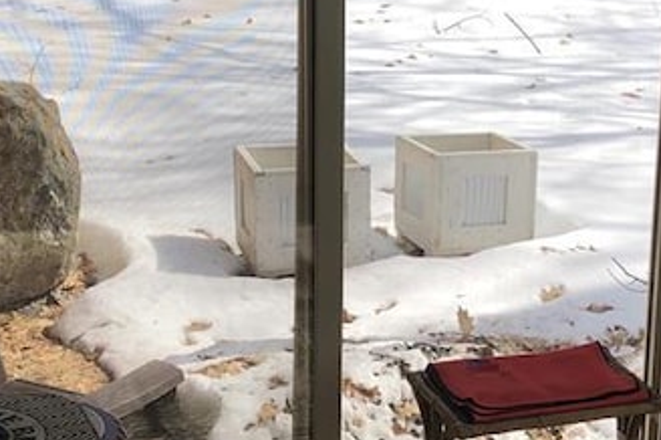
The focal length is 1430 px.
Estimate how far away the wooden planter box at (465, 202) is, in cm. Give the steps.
Endpoints: (393, 192), (537, 192)
Actual size ≈ 35.2 cm
Size in the image = 537 - 393 = 144 px
Depth = focal length · actual size / size in the image = 1430 · 35.2 / 144 = 349.6 cm
